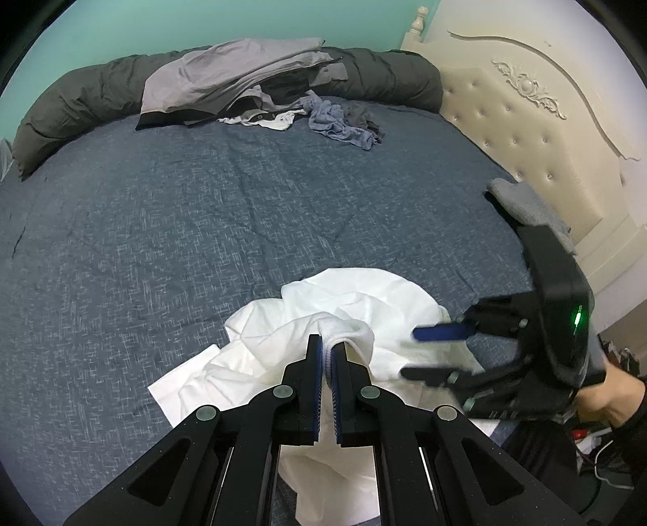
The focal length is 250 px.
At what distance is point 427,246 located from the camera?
449mm

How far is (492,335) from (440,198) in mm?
464

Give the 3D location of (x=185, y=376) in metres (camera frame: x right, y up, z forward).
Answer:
(-0.162, -0.115, 0.241)

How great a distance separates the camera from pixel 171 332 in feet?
0.860

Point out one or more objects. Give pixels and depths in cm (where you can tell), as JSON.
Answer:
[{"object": "crumpled blue garment", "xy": [336, 121], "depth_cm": 58.4}, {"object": "dark blue bedspread", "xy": [161, 227], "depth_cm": 33.0}, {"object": "white garment", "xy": [364, 308]}, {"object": "dark grey duvet", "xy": [80, 101]}]

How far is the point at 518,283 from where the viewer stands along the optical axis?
44.4cm

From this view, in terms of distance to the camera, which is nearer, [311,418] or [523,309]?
[311,418]

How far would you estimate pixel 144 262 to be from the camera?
294 mm

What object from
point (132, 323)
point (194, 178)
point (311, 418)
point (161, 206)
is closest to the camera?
point (311, 418)

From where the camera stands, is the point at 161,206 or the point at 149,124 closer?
the point at 161,206

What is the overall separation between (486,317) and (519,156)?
0.911 meters

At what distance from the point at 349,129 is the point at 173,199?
466 millimetres

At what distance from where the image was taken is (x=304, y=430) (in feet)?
0.214

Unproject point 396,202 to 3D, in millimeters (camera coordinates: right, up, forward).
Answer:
(150, 158, 495)

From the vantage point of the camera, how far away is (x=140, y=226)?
0.320 m

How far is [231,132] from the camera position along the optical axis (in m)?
0.515

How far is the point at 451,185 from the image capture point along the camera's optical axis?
0.596 m

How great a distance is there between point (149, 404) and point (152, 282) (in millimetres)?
163
